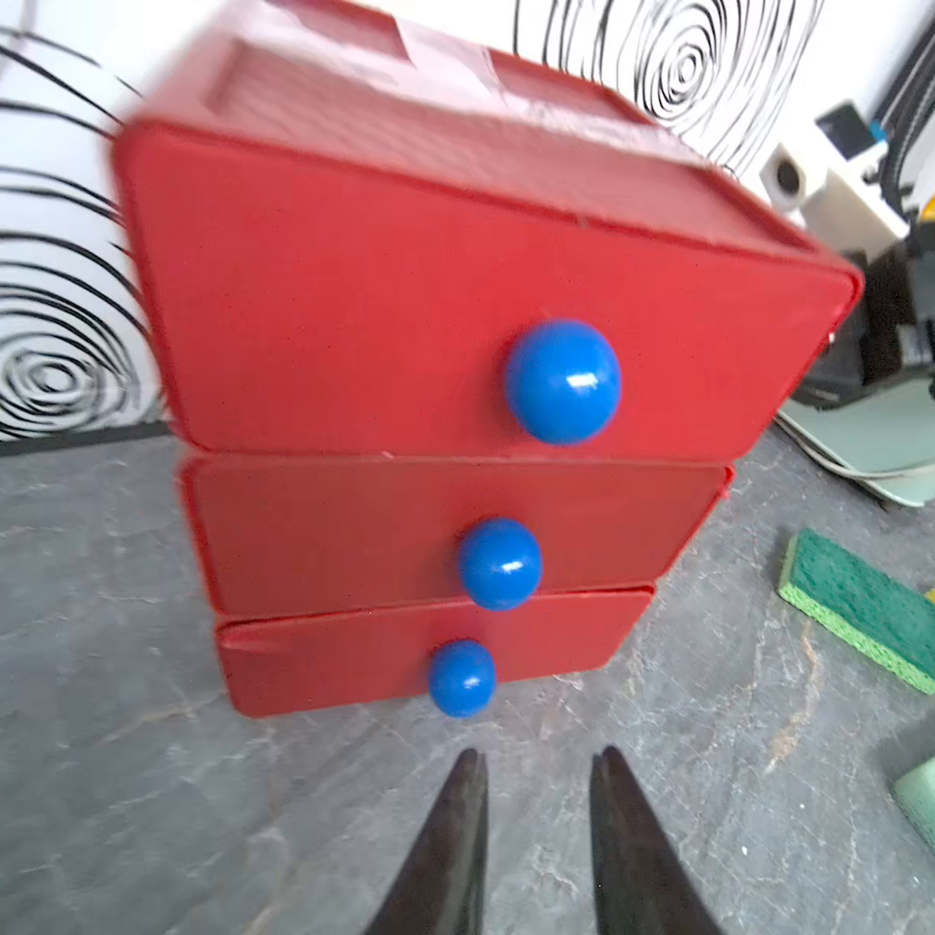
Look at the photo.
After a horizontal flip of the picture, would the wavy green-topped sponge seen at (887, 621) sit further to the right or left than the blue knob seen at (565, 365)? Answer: left
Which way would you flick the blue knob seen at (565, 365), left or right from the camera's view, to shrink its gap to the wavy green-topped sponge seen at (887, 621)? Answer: right
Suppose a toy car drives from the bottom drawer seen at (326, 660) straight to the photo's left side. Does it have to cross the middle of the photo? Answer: no
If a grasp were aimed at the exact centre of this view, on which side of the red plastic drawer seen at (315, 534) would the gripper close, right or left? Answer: right
